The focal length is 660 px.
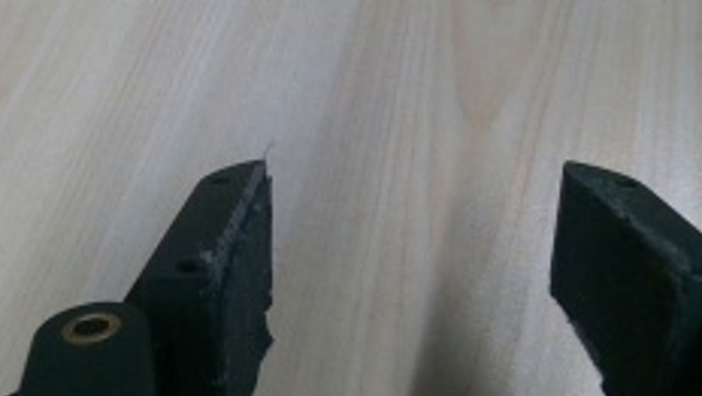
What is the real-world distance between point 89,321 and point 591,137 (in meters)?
0.122

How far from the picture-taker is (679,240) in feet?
0.252

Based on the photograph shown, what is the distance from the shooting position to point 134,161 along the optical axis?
0.158 m

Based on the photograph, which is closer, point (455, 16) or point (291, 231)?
point (291, 231)

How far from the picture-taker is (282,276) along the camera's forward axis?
0.144m

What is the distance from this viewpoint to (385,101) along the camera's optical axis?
161mm

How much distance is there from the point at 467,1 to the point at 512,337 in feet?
0.291

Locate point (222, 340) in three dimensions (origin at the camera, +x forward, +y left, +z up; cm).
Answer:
(7.6, 1.5, -1.6)

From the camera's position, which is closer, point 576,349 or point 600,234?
point 600,234

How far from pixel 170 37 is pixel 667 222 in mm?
134

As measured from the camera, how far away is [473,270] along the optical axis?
142 mm

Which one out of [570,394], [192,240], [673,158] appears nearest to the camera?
[192,240]

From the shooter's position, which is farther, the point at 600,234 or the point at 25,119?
the point at 25,119

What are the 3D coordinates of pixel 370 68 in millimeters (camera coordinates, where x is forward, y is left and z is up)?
(165, -5, 33)

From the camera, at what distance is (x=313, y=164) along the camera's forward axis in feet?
0.508

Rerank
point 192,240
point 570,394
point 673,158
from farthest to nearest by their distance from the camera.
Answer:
point 673,158 > point 570,394 > point 192,240

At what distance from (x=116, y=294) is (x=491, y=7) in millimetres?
117

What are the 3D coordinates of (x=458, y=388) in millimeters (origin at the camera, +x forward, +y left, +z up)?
(132, -21, -38)

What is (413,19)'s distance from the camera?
171 mm

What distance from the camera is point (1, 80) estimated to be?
170 mm

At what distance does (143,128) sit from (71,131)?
18mm

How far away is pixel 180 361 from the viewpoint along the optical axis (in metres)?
0.076

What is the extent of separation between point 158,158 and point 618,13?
0.123 m
